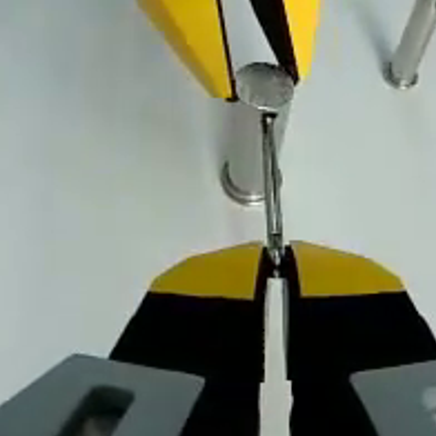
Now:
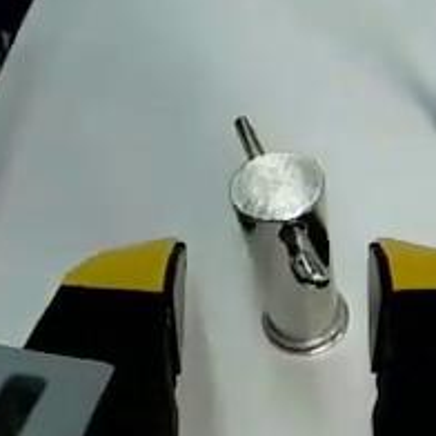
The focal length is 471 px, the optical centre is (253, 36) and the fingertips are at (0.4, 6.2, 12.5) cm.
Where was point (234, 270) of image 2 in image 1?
[206, 130]
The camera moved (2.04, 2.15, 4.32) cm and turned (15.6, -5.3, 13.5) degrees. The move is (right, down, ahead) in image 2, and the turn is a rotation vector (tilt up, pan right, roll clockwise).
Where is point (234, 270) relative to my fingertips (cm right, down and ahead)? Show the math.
Match in image 1: (206, 130)
Lens distortion: large, but it mostly cancels out here
Without the rotation = (206, 130) rotated by (-15.6, 5.3, -13.5) degrees = (289, 277)
Disparity in x = 289 - 234 = 55 px
Pixels from centre = 289 - 253 = 36 px
Depth = (focal length · move right - pixels from centre · move ahead) / disparity = (471 · 2.04 - 36 · 4.32) / 55 = (960.84 - 155.52) / 55 = 805.32 / 55 = 14.6 cm
Right of the camera ≈ -0.7 cm
Down from the camera ≈ 8.0 cm
Offset = (right, down, depth) - fingertips = (-0.7, 8.0, 14.6) - (0.4, 6.2, 12.5) = (-1.1, 1.8, 2.1) cm
Between the fingers? no
